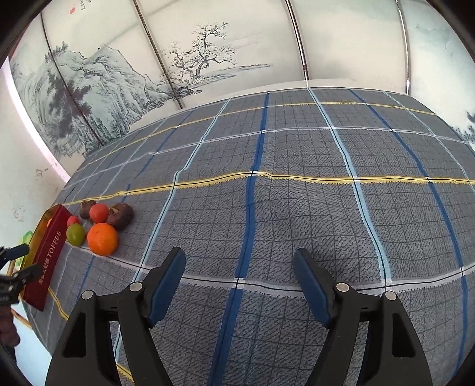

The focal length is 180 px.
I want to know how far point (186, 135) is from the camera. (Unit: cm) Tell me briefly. 33.9 cm.
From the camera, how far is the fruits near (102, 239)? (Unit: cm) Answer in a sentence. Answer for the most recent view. I'd say 16.2 cm.
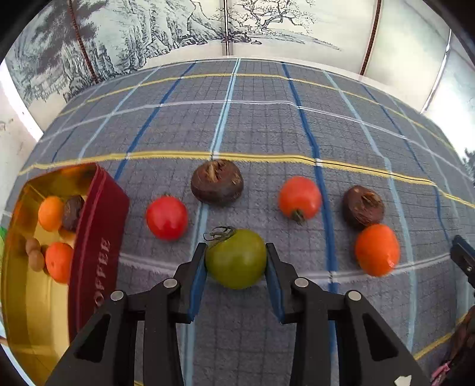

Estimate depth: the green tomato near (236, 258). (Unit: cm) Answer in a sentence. The depth is 9.5 cm.
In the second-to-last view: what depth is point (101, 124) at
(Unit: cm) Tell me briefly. Maybe 65.1 cm.
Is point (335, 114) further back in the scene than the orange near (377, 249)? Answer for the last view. Yes
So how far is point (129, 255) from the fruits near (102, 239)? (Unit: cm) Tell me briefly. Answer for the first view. Just about 3.7 cm.
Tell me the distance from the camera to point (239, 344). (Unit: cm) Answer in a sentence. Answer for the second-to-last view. I'd estimate 9.2 cm.
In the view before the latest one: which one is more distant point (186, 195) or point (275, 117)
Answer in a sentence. That would be point (275, 117).
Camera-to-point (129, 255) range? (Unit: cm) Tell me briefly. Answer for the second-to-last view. Roughly 17.0 cm from the viewpoint.
